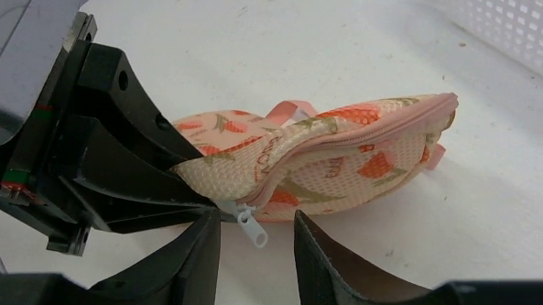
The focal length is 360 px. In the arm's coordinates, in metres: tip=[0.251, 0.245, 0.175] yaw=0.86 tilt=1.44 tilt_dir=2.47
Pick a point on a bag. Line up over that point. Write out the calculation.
Bag: at (281, 163)
Spot straight below the gripper: (253, 210)
Gap right in the picture ≈ 0.015 m
Gap up in the picture ≈ 0.012 m
Picture right, in the arm's axes = (cos(yaw), sin(yaw)) = (cos(0.86), sin(0.86)) = (0.652, 0.758)
Picture up, in the arm's axes = (-sin(yaw), cos(yaw)) = (-0.758, 0.652)
Move = gap right × picture right + gap up × picture up = 0.015 × (0.652, 0.758) + 0.012 × (-0.758, 0.652) = (0.001, 0.019) m
Goal = tip + move = (0.251, 0.245) + (0.001, 0.019) = (0.252, 0.264) m
Distance to move = √(0.001² + 0.019²) = 0.019 m
Already lined up (within 0.02 m)? 0.019 < 0.02, so yes
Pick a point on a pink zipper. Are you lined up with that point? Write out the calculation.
Pink zipper: at (438, 106)
Spot straight below the gripper: (253, 210)
Gap right in the picture ≈ 0.083 m
Gap up in the picture ≈ 0.043 m
Picture right, in the arm's axes = (cos(yaw), sin(yaw)) = (cos(0.86), sin(0.86)) = (0.652, 0.758)
Picture up, in the arm's axes = (-sin(yaw), cos(yaw)) = (-0.758, 0.652)
Move = gap right × picture right + gap up × picture up = 0.083 × (0.652, 0.758) + 0.043 × (-0.758, 0.652) = (0.022, 0.091) m
Goal = tip + move = (0.251, 0.245) + (0.022, 0.091) = (0.273, 0.336) m
Distance to move = √(0.022² + 0.091²) = 0.094 m
Lined up (within 0.02 m)? 0.094 ≥ 0.02, so no
